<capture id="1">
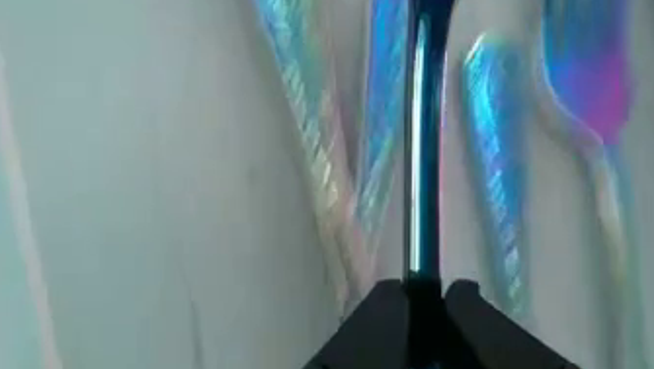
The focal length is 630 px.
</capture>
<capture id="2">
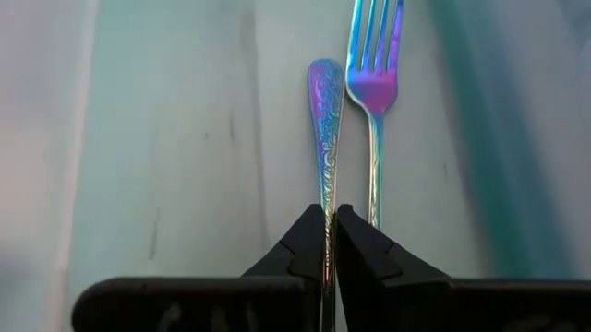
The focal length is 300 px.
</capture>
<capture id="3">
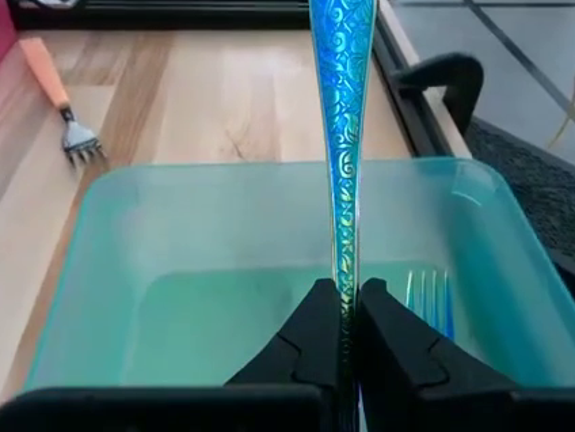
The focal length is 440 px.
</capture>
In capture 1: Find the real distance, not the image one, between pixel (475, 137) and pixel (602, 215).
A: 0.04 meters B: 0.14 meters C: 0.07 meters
A
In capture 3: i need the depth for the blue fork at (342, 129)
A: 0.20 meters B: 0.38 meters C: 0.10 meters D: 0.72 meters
C
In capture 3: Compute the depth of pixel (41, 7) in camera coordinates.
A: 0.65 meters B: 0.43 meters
B
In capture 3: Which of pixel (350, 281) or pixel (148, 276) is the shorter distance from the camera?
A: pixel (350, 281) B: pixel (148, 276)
A
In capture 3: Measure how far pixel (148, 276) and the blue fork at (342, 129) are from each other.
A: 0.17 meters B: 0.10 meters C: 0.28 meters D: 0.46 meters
A
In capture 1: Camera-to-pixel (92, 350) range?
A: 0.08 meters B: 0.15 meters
B
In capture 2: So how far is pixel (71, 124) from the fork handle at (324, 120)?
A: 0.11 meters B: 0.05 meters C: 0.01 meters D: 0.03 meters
A
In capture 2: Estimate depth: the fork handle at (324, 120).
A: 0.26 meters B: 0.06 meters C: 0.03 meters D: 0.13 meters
D
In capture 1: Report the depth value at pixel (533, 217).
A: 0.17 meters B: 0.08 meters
A
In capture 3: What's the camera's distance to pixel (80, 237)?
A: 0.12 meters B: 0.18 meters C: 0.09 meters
B
